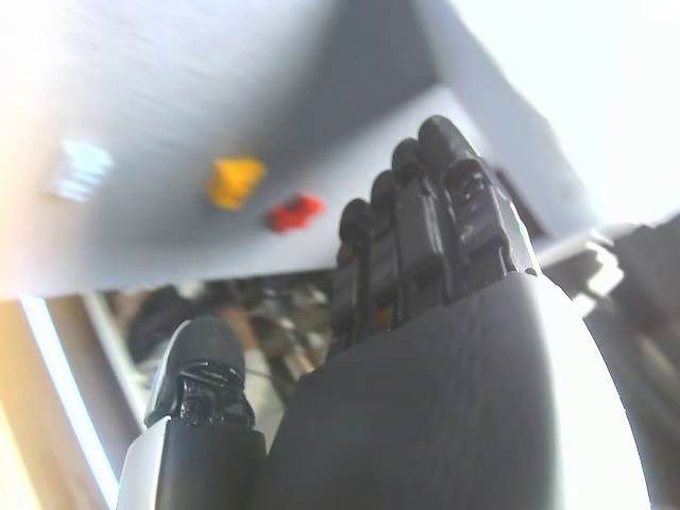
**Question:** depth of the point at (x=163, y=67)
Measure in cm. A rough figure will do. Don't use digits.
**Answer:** Sixteen centimetres

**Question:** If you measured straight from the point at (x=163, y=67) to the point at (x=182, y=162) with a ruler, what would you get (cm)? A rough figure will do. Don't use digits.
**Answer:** Seven centimetres

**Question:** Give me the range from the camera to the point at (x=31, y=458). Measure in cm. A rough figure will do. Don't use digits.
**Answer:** Thirty-seven centimetres

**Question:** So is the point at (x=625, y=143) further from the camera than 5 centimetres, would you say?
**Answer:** Yes

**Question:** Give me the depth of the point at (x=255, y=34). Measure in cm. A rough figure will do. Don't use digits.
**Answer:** Seventeen centimetres

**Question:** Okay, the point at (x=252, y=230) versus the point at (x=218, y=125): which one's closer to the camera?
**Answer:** The point at (x=218, y=125)

